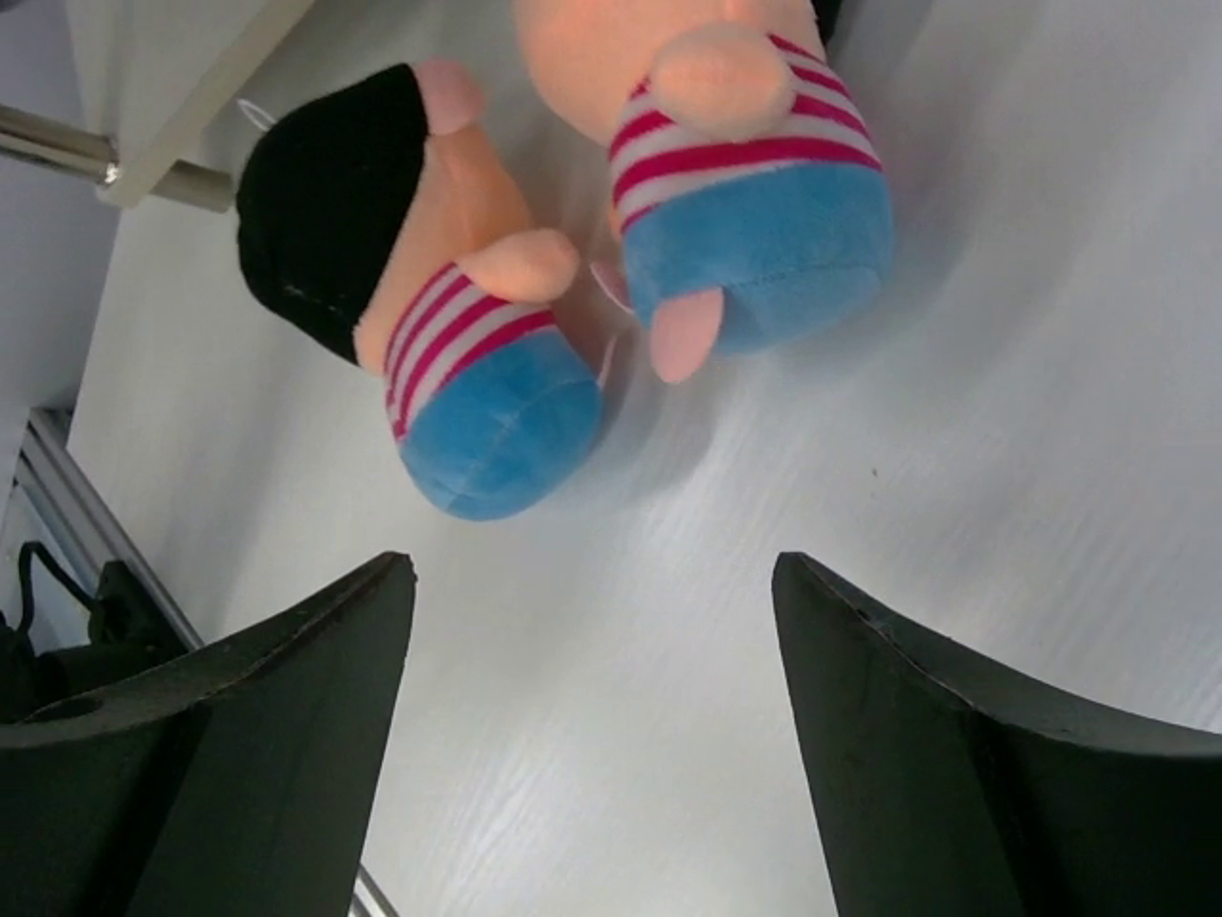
Prompt: What distance separates the toy near (388, 237) from the striped shirt near (663, 161)? (in millimeters)
Response: 112 mm

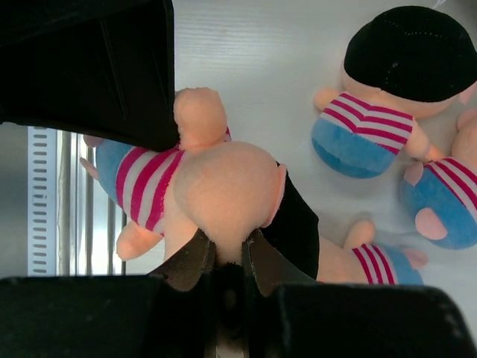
Prompt: What distance separates the striped shirt near (386, 127) from the toy near (406, 60)? (in millimeters)
Response: 59 mm

